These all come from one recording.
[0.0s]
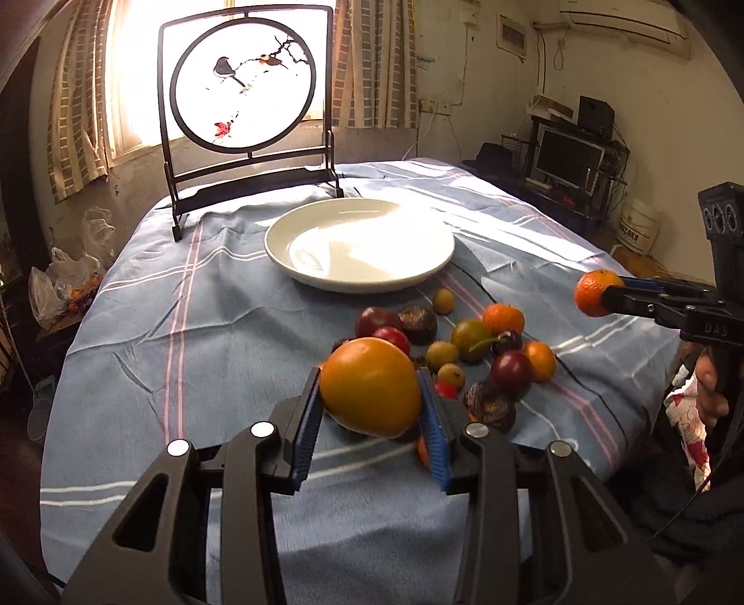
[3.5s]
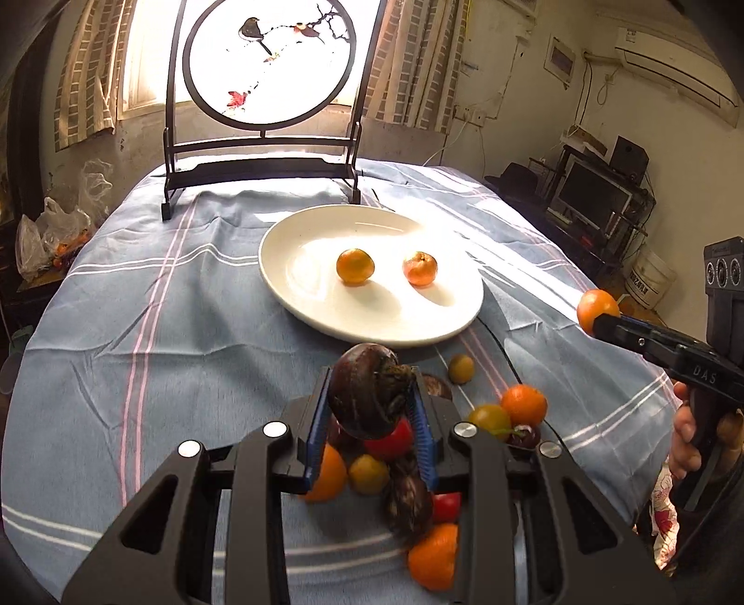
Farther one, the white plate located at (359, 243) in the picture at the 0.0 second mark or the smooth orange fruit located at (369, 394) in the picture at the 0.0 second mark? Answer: the white plate
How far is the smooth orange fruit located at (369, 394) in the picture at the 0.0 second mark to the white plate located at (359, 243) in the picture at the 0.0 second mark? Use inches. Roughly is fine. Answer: approx. 13 in
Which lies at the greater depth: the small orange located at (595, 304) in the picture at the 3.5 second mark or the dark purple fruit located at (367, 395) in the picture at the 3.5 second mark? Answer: the small orange
